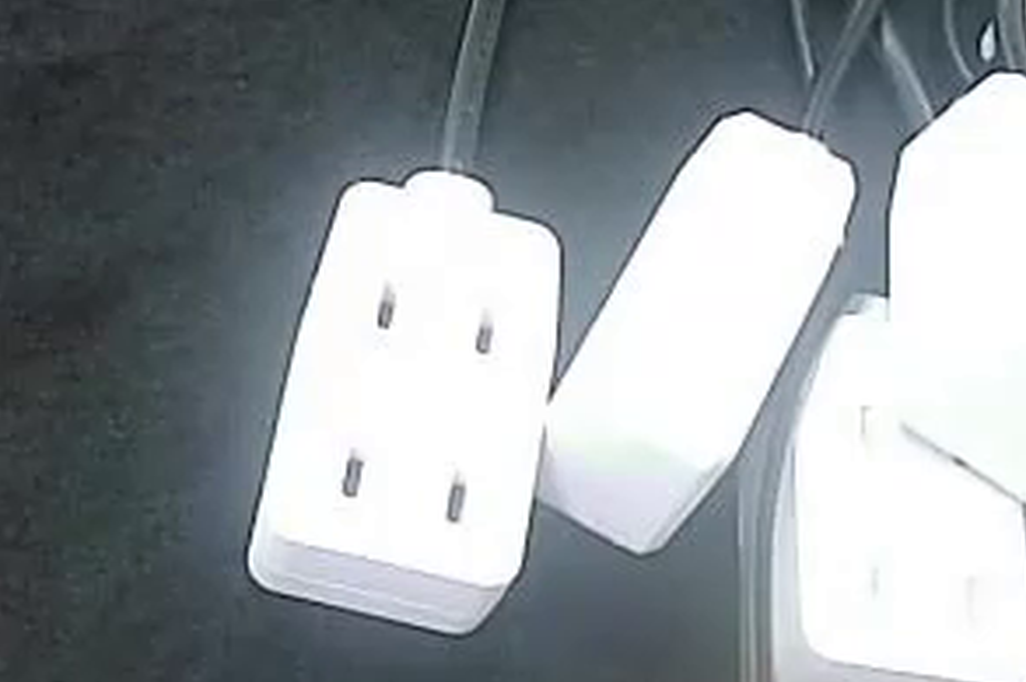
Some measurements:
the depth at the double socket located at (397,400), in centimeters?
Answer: 17.8
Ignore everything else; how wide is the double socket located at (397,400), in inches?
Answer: 1.2
